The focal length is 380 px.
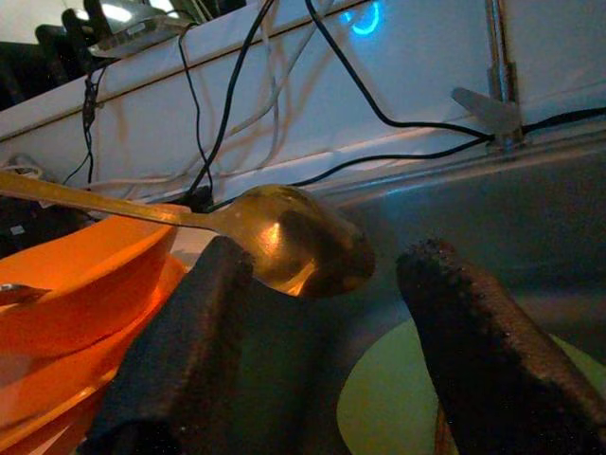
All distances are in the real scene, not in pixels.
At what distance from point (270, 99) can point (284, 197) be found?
0.38 metres

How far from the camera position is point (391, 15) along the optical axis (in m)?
0.42

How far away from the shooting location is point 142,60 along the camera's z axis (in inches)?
20.19

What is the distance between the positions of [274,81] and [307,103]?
5.0 centimetres

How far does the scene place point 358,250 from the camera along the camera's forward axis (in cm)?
14.8

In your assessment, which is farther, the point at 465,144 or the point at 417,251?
the point at 465,144

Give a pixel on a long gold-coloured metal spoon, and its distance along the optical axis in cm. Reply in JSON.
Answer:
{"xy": [283, 238], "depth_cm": 13.7}

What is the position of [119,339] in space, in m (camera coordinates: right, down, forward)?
(-0.118, 0.075, 0.245)

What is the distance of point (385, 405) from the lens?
0.34 meters

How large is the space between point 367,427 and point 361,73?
380 mm

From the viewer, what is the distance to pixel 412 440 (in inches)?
11.84

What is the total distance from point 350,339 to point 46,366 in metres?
0.28

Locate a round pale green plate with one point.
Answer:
[418,398]

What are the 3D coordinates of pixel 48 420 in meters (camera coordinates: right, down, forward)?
(-0.108, 0.084, 0.162)

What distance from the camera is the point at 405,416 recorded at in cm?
32.3

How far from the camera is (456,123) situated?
0.44 m

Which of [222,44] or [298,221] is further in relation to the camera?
[222,44]

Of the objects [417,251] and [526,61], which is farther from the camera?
[526,61]

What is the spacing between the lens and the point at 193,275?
0.08 meters
